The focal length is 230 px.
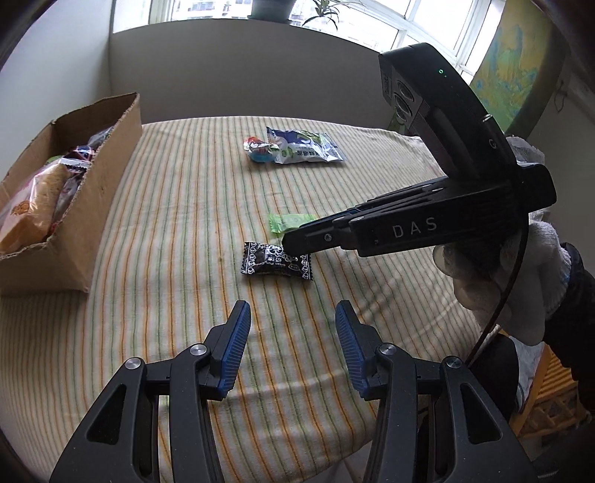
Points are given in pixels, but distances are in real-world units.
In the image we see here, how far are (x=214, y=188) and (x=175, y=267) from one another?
9.3 cm

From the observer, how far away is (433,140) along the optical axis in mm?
102

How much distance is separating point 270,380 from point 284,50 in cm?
80.4

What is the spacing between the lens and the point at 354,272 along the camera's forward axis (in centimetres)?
18.1

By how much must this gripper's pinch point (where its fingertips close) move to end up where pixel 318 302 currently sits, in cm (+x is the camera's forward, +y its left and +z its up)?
(2.7, -1.8, -0.5)

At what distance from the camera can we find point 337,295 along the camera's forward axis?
165 millimetres

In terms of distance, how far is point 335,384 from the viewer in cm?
12.4

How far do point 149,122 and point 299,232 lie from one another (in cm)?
75.2

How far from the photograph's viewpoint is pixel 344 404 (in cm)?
11.6

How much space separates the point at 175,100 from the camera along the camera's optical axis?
54.4 centimetres

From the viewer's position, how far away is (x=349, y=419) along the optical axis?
110 millimetres

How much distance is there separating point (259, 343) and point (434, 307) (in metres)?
0.157

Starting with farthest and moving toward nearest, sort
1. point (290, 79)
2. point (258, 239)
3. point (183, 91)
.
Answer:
point (290, 79)
point (183, 91)
point (258, 239)

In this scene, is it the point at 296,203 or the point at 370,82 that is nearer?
the point at 296,203

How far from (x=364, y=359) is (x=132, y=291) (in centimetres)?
14.8

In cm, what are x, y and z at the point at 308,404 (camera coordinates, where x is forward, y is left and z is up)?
(11.3, -0.9, -9.4)

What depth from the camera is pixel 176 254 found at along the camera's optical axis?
0.502 ft

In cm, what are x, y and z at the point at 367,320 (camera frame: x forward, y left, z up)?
(15.6, -5.5, -5.4)

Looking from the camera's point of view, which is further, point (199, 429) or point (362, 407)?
point (362, 407)

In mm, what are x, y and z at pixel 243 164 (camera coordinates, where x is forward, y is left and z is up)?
(236, 56, 91)

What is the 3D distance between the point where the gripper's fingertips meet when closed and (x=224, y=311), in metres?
0.045

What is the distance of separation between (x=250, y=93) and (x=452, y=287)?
2.485ft

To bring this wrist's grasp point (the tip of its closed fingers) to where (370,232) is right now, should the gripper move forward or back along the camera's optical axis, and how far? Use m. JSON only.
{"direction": "back", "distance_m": 0.034}

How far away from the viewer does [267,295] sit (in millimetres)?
153

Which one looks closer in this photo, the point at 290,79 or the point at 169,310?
the point at 169,310

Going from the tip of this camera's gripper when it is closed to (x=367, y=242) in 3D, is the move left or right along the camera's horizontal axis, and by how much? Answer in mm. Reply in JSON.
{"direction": "right", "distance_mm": 33}

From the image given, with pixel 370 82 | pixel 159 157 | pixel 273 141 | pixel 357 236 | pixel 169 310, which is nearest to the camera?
pixel 357 236
